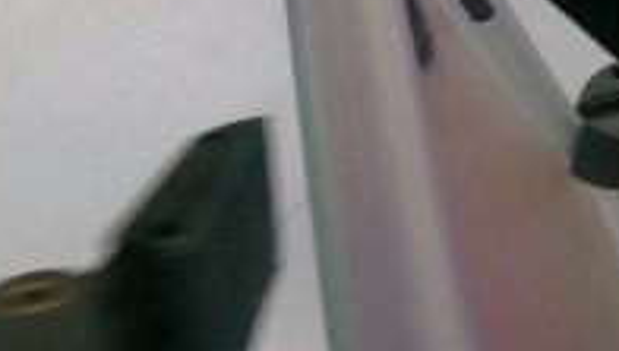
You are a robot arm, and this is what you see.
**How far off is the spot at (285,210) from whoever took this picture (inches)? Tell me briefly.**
The camera is 11.2 in from the spot at (285,210).

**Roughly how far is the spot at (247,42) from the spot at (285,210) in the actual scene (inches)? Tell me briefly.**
Roughly 3.6 in in a straight line.

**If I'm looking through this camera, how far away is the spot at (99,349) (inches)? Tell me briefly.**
That's 2.8 in.

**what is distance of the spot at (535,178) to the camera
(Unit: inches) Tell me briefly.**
It's roughly 5.4 in from the lens.

